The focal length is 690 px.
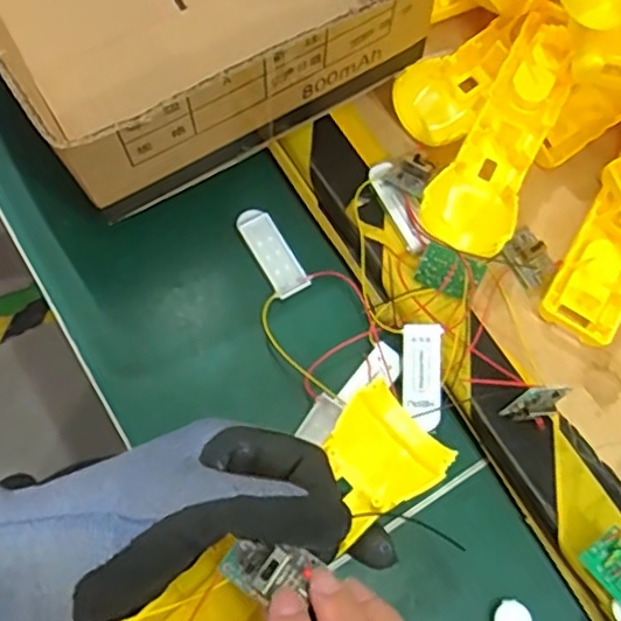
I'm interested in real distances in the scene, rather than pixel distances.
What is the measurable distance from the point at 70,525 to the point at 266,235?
21.0 centimetres

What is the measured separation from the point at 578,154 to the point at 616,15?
0.09m

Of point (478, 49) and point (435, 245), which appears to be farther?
point (478, 49)

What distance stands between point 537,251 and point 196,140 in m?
0.20

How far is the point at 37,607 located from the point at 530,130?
347 millimetres

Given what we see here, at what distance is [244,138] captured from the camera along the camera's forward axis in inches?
14.80

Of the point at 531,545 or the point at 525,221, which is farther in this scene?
the point at 525,221

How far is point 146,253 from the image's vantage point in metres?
0.41

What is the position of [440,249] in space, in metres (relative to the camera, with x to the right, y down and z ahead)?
(0.072, -0.034, 0.385)

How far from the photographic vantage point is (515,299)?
0.40m

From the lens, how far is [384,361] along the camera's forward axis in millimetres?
386

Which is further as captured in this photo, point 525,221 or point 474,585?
point 525,221

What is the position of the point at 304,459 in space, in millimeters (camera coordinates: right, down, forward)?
(-3, 62, 290)

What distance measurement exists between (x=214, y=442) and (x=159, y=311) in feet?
0.42

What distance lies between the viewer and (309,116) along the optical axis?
400mm

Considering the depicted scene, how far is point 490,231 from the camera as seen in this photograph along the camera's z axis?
0.38 metres

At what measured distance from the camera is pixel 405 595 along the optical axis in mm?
359

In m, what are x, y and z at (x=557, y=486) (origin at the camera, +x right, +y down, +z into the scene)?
(0.131, 0.093, 0.368)

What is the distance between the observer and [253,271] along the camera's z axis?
1.324 ft

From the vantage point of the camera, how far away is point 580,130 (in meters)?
0.43
